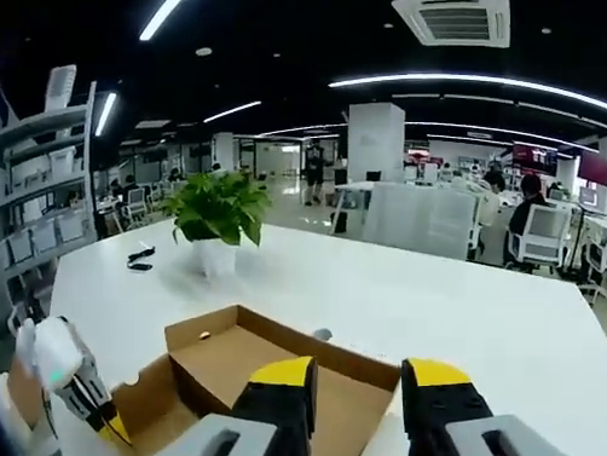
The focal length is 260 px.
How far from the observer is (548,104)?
7.985 ft

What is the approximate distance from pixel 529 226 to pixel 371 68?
9.249ft

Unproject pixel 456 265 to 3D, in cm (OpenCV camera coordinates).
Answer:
(53.3, 12.9, 77.3)

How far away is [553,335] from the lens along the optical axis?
0.328 m

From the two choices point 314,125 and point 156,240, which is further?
point 314,125

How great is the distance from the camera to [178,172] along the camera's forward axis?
515.1 cm

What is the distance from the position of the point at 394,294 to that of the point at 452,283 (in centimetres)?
20.3

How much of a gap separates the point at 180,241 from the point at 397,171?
4805 mm

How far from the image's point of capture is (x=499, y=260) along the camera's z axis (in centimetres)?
219.6

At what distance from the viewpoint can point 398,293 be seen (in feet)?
2.060

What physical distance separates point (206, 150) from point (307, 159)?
7.433 feet

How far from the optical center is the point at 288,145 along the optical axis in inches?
200.61

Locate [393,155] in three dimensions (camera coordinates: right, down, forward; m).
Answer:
(1.844, -1.560, 4.984)

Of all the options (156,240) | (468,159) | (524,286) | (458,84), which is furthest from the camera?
(468,159)

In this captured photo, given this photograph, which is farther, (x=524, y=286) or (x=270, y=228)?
(x=270, y=228)

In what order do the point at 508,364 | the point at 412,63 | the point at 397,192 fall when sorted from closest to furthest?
1. the point at 508,364
2. the point at 397,192
3. the point at 412,63

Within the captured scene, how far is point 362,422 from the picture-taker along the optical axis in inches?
8.45

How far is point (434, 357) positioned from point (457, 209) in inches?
26.78

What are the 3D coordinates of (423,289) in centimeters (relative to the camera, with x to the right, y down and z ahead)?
(32.9, 17.0, 63.4)

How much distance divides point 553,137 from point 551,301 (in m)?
5.076

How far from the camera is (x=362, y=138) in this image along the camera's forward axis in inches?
201.41

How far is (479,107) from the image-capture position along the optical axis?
3.751 meters

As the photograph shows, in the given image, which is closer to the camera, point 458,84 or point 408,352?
point 408,352
